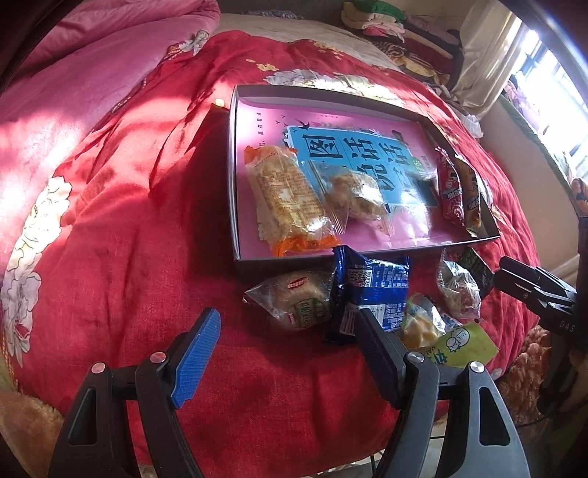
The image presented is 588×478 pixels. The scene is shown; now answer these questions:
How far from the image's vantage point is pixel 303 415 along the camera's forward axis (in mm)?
123

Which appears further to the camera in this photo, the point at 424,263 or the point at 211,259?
the point at 424,263

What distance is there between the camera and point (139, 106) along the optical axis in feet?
0.63

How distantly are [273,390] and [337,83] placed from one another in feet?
1.51

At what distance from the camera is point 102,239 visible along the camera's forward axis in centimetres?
13.9

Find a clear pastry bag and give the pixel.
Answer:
(357, 197)

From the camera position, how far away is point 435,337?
0.13 meters

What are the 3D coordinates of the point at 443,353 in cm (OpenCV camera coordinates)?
(10.4, 6.9, 11.7)

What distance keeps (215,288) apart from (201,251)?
2.8 centimetres

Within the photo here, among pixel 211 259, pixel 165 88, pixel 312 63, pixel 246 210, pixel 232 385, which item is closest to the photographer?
pixel 232 385

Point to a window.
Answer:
(551, 92)

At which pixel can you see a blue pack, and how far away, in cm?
(375, 287), 13.1 cm

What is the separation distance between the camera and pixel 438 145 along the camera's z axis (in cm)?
26.4

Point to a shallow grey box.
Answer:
(235, 177)

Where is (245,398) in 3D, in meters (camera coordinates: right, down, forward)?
(-0.028, 0.093, 0.121)

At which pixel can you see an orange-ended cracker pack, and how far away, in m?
(285, 200), 0.156 m

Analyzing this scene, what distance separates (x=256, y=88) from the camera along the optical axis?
0.22 metres

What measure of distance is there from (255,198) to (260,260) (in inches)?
2.62

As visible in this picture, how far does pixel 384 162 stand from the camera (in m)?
0.23

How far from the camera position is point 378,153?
0.776ft

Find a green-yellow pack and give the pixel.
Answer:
[441,335]

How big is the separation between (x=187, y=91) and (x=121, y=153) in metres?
0.15

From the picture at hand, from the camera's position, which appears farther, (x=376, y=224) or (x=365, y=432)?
(x=376, y=224)
